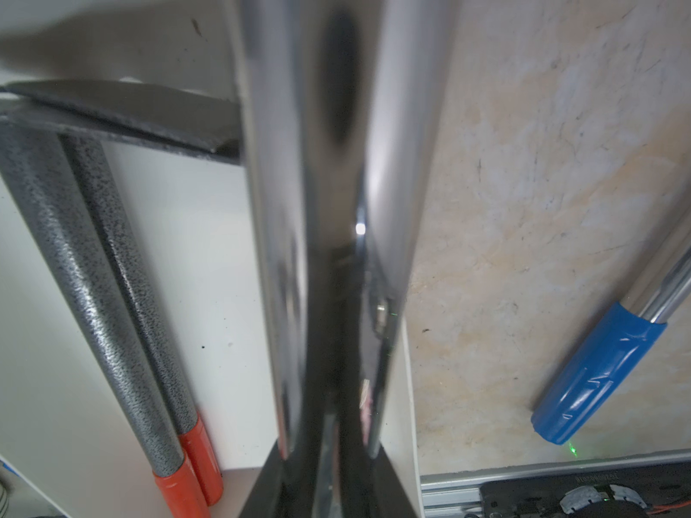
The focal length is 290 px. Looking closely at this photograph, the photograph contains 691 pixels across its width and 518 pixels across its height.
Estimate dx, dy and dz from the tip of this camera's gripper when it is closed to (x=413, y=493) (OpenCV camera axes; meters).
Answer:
(0.042, 0.066, 0.065)

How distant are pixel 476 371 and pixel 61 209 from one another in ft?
0.895

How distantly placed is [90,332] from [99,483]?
14.6 cm

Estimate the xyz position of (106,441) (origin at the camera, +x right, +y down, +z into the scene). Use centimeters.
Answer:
(-18.7, 13.3, 21.2)

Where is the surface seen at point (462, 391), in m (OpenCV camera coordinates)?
(0.095, 0.102, 0.241)

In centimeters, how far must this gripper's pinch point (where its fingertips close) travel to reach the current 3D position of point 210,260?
13.8

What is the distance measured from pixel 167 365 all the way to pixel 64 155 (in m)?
0.133

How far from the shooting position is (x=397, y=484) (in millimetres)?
69

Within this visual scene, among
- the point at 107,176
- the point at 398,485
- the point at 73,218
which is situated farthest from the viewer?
the point at 107,176

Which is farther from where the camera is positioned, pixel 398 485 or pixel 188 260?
pixel 188 260

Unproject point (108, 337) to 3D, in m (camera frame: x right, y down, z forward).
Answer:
(-0.130, 0.040, 0.150)

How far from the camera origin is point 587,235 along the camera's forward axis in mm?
183

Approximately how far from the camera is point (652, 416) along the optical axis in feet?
0.804

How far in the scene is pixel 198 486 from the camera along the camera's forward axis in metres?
0.240

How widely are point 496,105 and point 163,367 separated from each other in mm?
251

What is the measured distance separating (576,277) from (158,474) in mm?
321

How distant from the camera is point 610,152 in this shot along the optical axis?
0.163 meters

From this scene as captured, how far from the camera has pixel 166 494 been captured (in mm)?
214

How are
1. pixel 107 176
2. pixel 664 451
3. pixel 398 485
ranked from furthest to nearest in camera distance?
pixel 664 451
pixel 107 176
pixel 398 485

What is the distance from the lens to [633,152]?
163 mm

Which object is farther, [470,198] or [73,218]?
[470,198]

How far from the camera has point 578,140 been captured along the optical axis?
0.161m

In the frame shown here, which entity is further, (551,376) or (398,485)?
(551,376)

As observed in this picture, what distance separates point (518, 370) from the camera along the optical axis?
22.9cm

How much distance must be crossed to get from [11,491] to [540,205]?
608 mm

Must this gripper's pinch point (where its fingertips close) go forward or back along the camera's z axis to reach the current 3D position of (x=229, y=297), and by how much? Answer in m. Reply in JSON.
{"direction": "forward", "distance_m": 0.107}

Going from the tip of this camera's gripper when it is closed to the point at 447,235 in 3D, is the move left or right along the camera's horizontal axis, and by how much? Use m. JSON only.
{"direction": "right", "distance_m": 0.067}
